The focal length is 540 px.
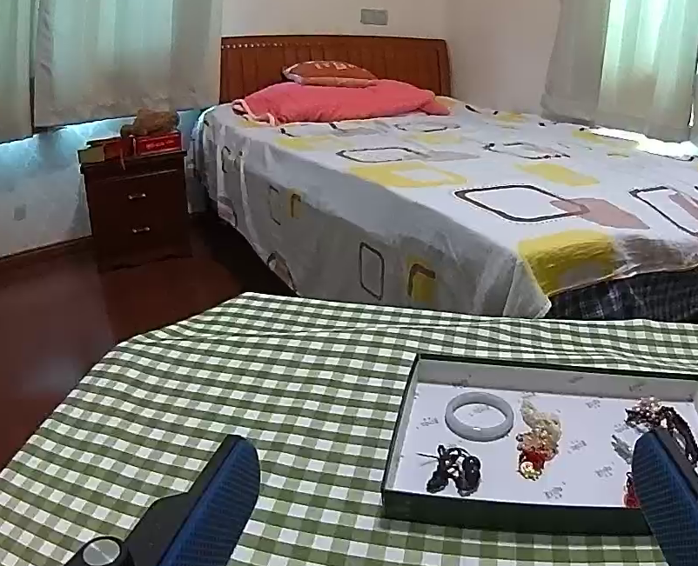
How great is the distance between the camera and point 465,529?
0.392 metres

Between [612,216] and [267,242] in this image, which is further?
[267,242]

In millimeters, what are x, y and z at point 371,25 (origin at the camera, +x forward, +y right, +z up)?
(2761, 77, 1444)

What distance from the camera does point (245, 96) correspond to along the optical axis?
249.2 centimetres

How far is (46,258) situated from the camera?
2338mm

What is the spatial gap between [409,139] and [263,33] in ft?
4.243

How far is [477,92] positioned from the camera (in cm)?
283.8

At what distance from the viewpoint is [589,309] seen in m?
0.870

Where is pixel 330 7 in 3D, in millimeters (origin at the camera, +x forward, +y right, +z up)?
(2622, -154, 1483)

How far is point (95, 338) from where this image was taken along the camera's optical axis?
1690mm

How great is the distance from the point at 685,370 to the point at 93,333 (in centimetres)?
175.0

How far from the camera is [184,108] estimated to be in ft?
7.726

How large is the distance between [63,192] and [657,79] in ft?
8.687

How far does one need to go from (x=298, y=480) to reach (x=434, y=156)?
3.786 ft

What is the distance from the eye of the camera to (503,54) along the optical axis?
2.601 meters

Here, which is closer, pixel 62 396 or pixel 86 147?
pixel 62 396

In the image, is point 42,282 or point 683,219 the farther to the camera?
point 42,282

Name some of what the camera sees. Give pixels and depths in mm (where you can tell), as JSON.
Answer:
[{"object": "dark nightstand", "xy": [137, 209], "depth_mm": 2152}, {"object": "bed", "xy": [475, 196], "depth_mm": 1034}, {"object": "pale jade bangle", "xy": [479, 415]}, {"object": "dark bead bracelet", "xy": [668, 423]}, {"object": "shallow dark-rimmed tray", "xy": [553, 517], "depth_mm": 366}]
